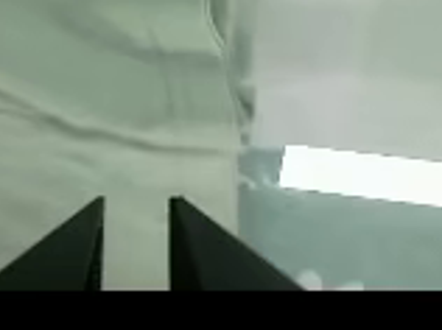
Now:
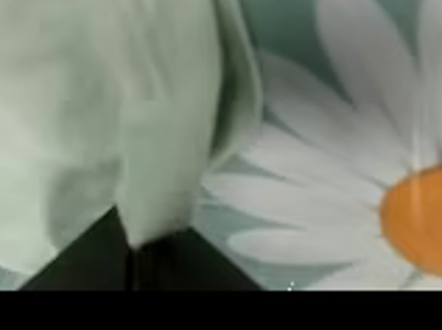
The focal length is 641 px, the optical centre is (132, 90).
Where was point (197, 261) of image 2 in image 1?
on the gripper
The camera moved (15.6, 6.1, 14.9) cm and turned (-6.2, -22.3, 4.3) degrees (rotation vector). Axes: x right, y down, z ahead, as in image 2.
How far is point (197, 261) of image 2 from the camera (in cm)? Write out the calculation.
Same point in image 1: it moves with the camera, so can't triangulate
Depth by eye ≈ 14.3 cm
